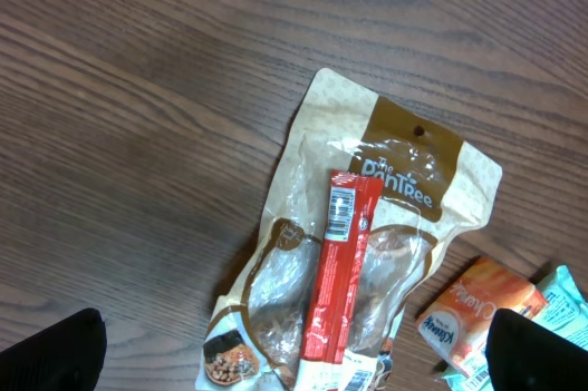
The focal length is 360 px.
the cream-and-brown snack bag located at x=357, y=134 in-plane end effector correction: Right: 43 mm and up: 9 mm.
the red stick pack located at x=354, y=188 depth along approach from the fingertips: 131 mm.
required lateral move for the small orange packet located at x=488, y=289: Right.
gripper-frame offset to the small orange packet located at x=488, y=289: Right: 138 mm, down: 93 mm and forward: 128 mm.
